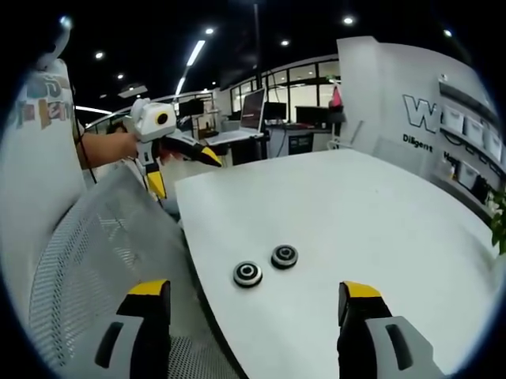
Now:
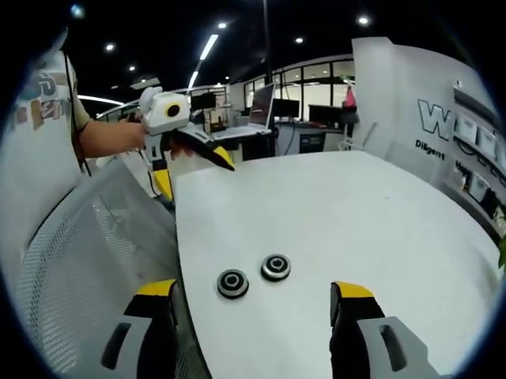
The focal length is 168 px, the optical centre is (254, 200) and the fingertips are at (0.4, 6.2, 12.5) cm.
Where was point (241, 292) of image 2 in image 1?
[256, 281]
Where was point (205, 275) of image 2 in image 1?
[220, 268]
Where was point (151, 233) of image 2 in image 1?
[159, 235]
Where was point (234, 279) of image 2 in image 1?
[249, 269]
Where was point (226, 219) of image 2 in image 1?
[231, 217]
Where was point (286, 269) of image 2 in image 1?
[294, 257]
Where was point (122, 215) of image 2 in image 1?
[131, 219]
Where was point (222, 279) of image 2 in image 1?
[238, 270]
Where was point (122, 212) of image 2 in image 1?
[132, 217]
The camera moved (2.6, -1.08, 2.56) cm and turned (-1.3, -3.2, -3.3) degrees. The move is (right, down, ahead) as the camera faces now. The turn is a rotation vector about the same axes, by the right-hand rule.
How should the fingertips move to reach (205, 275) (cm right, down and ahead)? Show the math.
Match in image 1: (220, 268)
Lens distortion: too large to triangulate
Depth by eye: about 23.0 cm
Right of the camera: about -7.6 cm
Down from the camera: about 11.5 cm
Offset = (right, down, depth) - fingertips = (-7.6, 11.5, 23.0) - (0.4, 6.2, 12.5) = (-8.0, 5.3, 10.5) cm
Between the fingers? no
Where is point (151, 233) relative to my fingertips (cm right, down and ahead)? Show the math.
Match in image 1: (159, 235)
Lens distortion: too large to triangulate
Depth by eye: about 27.5 cm
Right of the camera: about -20.0 cm
Down from the camera: about 6.3 cm
Offset = (right, down, depth) - fingertips = (-20.0, 6.3, 27.5) - (0.4, 6.2, 12.5) = (-20.4, 0.1, 15.0) cm
Between the fingers? no
